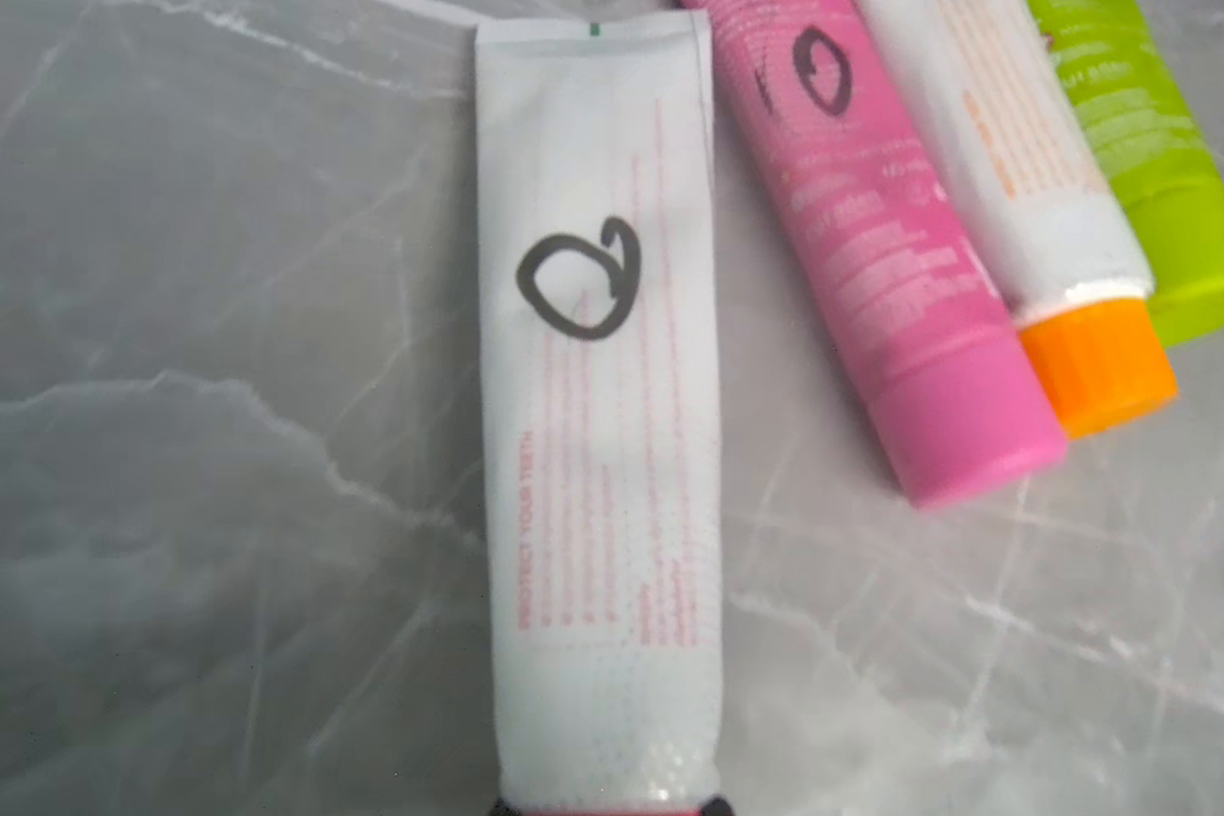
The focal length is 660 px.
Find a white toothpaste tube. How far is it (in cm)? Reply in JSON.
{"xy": [592, 96], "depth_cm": 11.7}
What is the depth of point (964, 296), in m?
0.120
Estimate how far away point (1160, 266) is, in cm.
13.3
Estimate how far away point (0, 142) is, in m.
0.121
